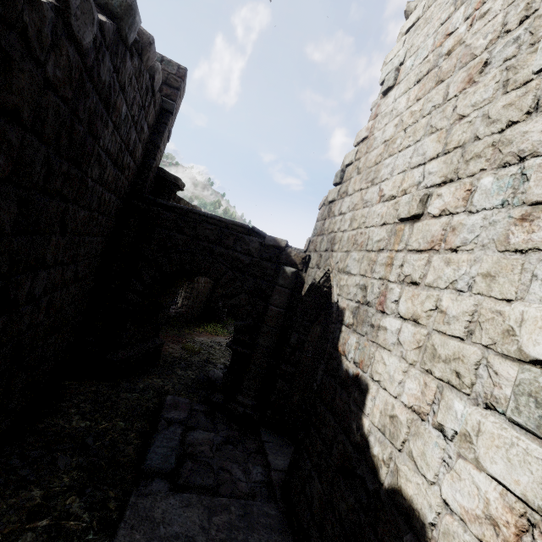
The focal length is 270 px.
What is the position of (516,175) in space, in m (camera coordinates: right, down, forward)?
(2.15, -0.84, 2.38)

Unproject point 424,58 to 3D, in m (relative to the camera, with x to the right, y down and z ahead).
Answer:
(2.54, -3.50, 4.48)

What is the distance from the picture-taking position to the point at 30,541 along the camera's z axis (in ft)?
9.87

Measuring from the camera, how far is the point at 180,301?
16.2 meters

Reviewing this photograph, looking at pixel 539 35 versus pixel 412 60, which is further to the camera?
pixel 412 60

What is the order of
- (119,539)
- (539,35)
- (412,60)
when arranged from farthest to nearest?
1. (412,60)
2. (119,539)
3. (539,35)

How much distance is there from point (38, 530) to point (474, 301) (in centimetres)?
532

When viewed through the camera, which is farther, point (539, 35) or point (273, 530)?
point (273, 530)

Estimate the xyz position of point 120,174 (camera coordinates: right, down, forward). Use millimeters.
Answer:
(-3185, -2037, 5742)

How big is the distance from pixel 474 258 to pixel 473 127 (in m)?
1.60

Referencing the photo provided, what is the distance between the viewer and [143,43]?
448 centimetres

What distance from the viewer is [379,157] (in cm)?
493

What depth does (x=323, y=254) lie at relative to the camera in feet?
19.9

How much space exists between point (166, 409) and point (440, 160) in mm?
6751

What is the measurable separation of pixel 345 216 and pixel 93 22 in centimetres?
458

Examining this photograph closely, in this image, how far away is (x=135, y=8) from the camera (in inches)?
137

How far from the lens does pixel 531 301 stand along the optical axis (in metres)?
1.98

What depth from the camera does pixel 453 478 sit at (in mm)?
2115

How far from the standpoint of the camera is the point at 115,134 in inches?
181

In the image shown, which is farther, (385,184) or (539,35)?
(385,184)

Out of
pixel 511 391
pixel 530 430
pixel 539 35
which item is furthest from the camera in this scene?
pixel 539 35

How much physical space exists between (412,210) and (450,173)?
1.80ft

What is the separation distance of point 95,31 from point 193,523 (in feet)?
19.7
